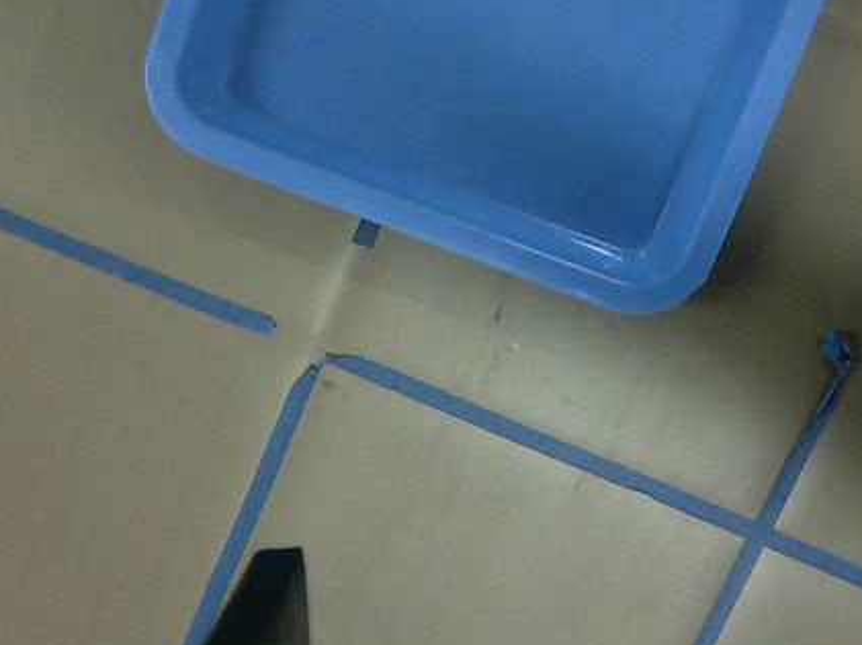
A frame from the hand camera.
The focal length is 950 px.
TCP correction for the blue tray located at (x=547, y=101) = 0.3 cm left / 8.1 cm up
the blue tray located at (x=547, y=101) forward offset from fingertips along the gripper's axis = 29.3 cm
